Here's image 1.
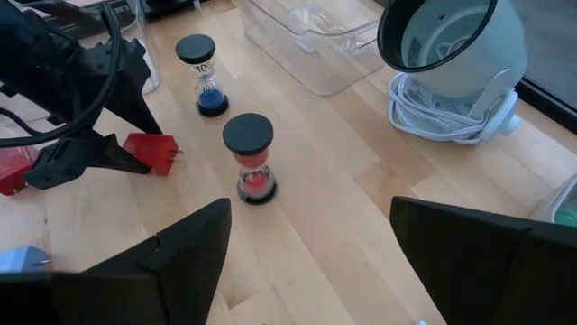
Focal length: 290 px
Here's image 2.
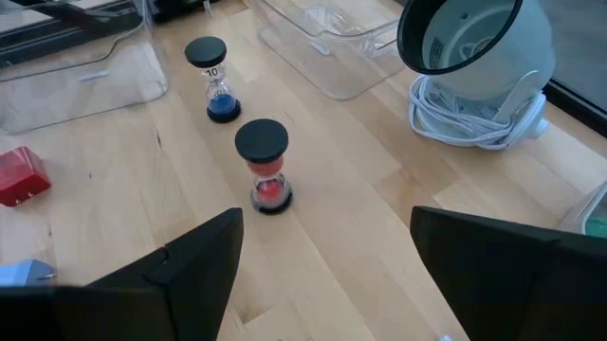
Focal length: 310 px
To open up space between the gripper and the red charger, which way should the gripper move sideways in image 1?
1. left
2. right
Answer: 2
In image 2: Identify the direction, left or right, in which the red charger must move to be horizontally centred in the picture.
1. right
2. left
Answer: 1
